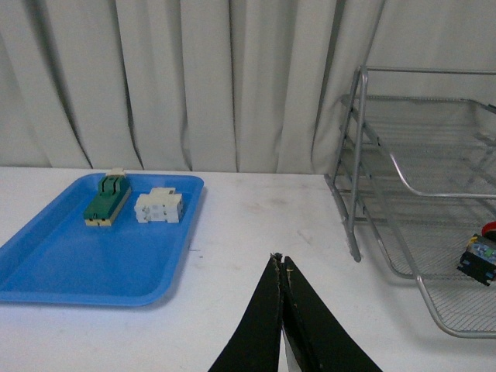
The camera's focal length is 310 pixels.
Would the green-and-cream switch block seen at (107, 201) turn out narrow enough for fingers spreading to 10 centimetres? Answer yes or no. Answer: Yes
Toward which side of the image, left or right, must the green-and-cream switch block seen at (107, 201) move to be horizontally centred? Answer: Right
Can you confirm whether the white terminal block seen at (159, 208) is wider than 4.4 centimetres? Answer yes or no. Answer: Yes
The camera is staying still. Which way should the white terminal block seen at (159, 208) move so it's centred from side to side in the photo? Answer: Right
